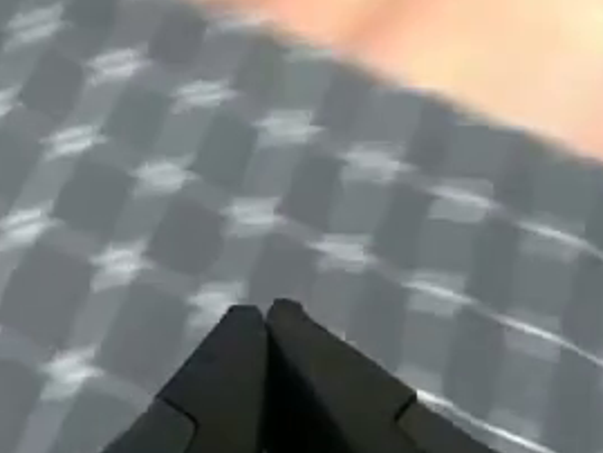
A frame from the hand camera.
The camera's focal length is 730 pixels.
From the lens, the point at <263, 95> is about 26 centimetres away.
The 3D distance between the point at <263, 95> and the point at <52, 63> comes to 8 centimetres.
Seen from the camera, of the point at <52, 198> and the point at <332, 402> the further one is the point at <52, 198>.
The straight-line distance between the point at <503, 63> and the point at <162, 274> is 17 centimetres.
